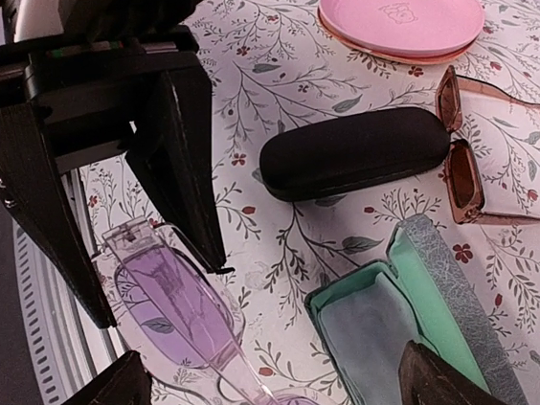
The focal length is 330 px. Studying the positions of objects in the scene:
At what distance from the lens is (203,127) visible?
0.121 meters

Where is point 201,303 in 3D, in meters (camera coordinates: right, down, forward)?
(-0.024, 0.035, 0.109)

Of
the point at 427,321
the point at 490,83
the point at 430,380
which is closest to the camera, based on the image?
the point at 430,380

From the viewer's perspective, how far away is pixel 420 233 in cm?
15.4

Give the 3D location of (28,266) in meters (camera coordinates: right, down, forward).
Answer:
(-0.284, 0.075, 0.307)

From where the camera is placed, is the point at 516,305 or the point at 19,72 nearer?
the point at 19,72

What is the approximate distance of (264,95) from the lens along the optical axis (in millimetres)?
333

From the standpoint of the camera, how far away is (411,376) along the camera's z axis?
0.090m

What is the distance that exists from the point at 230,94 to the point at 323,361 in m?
0.280

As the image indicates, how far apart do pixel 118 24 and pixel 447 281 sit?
16.8cm

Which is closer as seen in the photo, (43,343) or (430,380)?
(430,380)

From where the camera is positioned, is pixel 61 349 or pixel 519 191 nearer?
pixel 519 191

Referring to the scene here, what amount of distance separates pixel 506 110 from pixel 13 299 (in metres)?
0.584

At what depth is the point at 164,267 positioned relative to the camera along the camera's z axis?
0.371 feet

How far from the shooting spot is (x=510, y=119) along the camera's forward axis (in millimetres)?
259

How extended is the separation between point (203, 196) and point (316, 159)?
141 millimetres

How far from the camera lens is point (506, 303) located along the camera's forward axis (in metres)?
0.196

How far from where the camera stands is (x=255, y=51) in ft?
1.216

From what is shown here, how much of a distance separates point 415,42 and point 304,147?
19.4cm

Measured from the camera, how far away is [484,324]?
0.417 feet

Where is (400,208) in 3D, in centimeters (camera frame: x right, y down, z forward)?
(10.5, 0.5, 25.0)

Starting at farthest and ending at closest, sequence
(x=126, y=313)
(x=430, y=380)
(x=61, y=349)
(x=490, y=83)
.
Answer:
(x=490, y=83) > (x=61, y=349) > (x=126, y=313) > (x=430, y=380)

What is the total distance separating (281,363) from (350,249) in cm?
10.1
